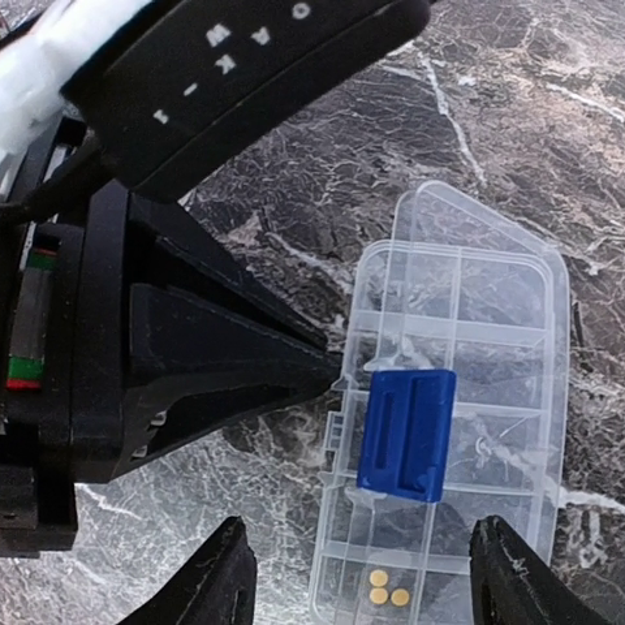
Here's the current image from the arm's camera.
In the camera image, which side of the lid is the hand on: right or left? left
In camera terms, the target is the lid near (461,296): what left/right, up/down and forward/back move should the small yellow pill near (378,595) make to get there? 3.0 cm right / 10.0 cm up / 3.0 cm forward
